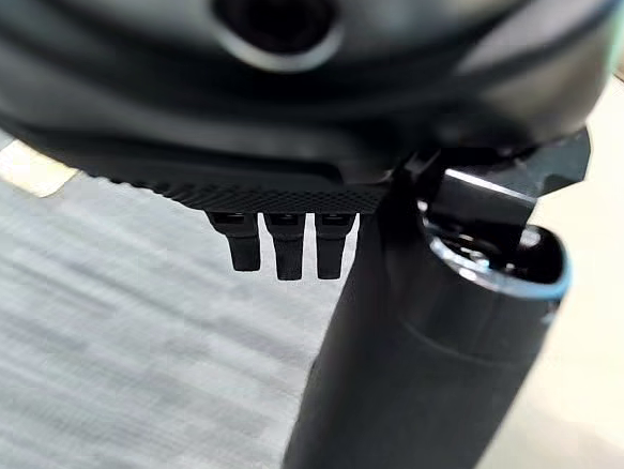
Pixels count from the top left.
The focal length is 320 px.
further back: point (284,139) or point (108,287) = point (108,287)
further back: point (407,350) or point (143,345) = point (143,345)
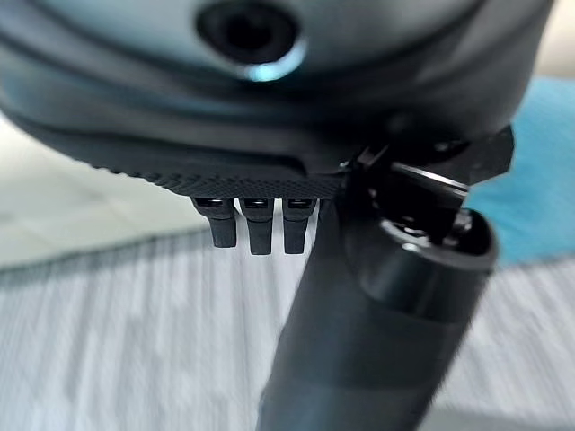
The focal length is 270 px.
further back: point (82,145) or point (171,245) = point (171,245)
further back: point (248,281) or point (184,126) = point (248,281)
